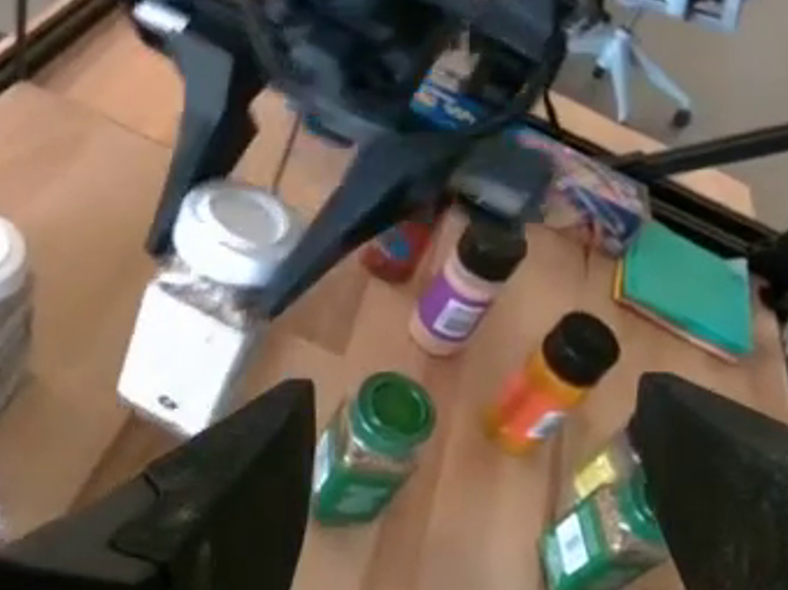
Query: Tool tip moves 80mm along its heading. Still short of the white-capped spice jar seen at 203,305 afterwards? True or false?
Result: true
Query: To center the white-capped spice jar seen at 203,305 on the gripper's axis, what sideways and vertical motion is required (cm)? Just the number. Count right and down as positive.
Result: [-8.2, 4.8]
